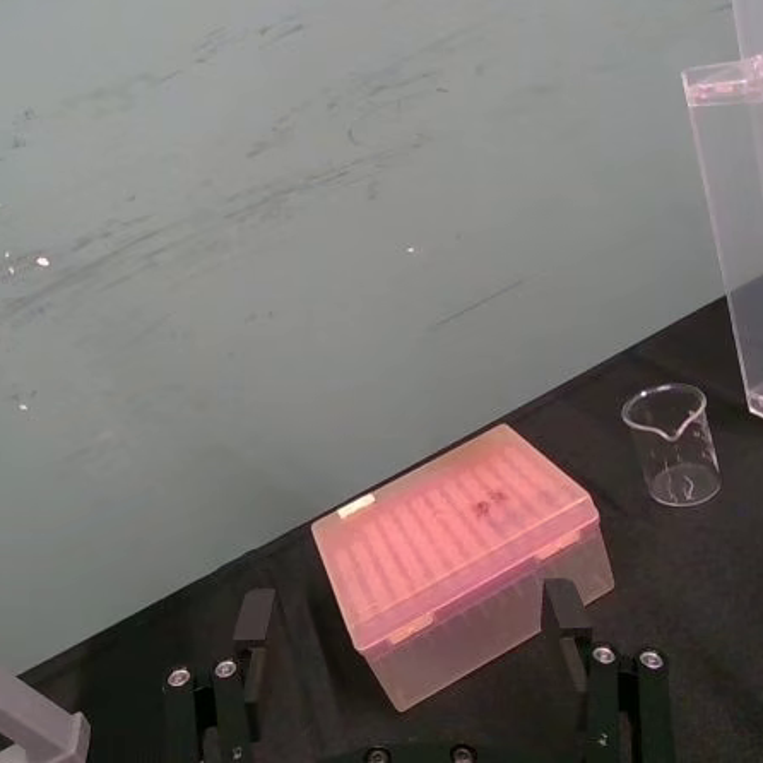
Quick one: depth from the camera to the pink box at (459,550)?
Depth: 305 millimetres.
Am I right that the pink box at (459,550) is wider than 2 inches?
yep
